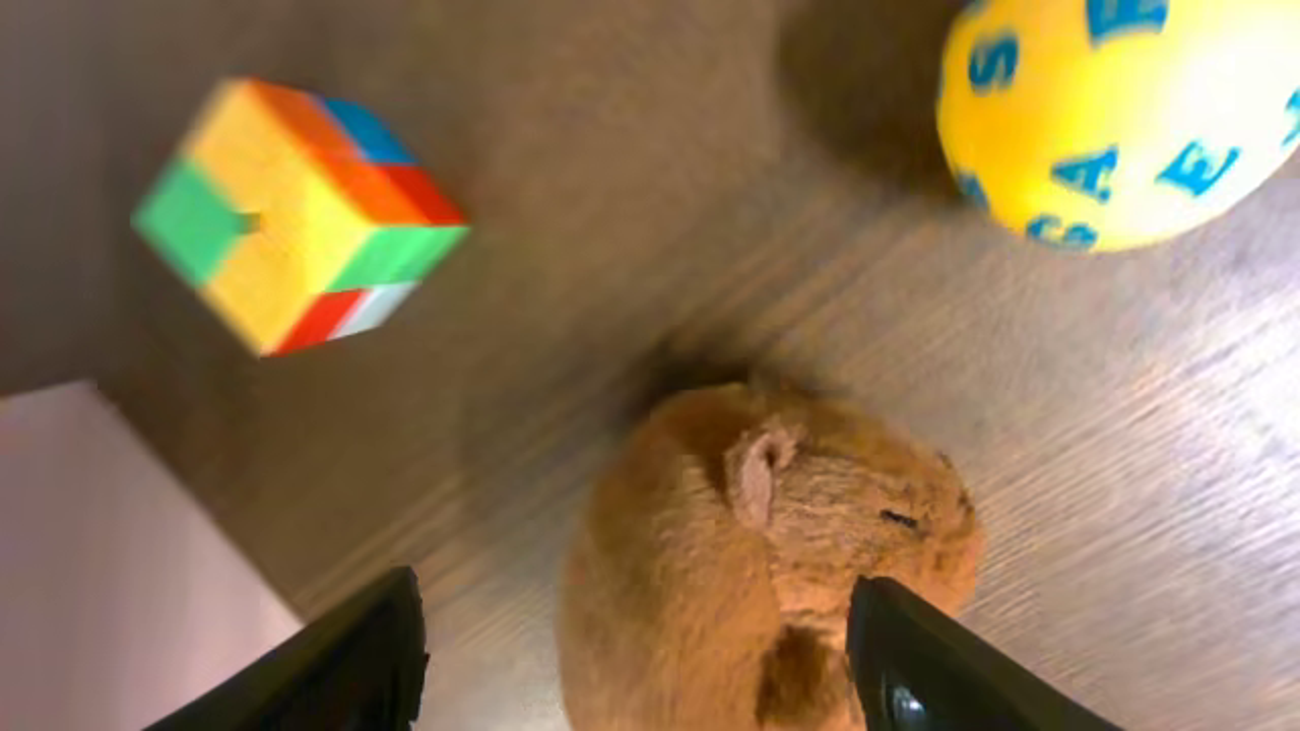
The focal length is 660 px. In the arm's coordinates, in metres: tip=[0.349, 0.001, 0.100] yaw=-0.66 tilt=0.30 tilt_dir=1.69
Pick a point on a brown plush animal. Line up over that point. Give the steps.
Brown plush animal: at (764, 498)
Spot straight below the gripper: (692, 478)
Offset right in the image ≈ 0.016 m
Offset up in the image ≈ -0.003 m
Image right, in the arm's axes = (cos(yaw), sin(yaw)) = (cos(-0.66), sin(-0.66)) = (0.790, -0.613)
Image up, in the arm's axes = (-sin(yaw), cos(yaw)) = (0.613, 0.790)
Move = offset right * image right + offset up * image up = 0.016 * (0.790, -0.613) + (-0.003) * (0.613, 0.790) = (0.011, -0.012) m
Goal = tip + move = (0.349, 0.001) + (0.011, -0.012) = (0.360, -0.011) m
Length of the move = sqrt(0.011^2 + (-0.012)^2) = 0.016 m
Lined up before moving (within 0.02 m)? 0.016 < 0.02, so yes
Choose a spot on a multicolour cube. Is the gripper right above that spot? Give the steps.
Multicolour cube: at (295, 216)
Spot straight below the gripper: (692, 478)
Offset right in the image ≈ -0.102 m
Offset up in the image ≈ 0.054 m
Image right, in the arm's axes = (cos(yaw), sin(yaw)) = (cos(-0.66), sin(-0.66)) = (0.790, -0.613)
Image up, in the arm's axes = (-sin(yaw), cos(yaw)) = (0.613, 0.790)
Move = offset right * image right + offset up * image up = -0.102 * (0.790, -0.613) + 0.054 * (0.613, 0.790) = (-0.047, 0.105) m
Goal = tip + move = (0.349, 0.001) + (-0.047, 0.105) = (0.302, 0.106) m
Length of the move = sqrt((-0.047)^2 + 0.105^2) = 0.115 m
Lined up (within 0.02 m)? 0.115 >= 0.02, so no
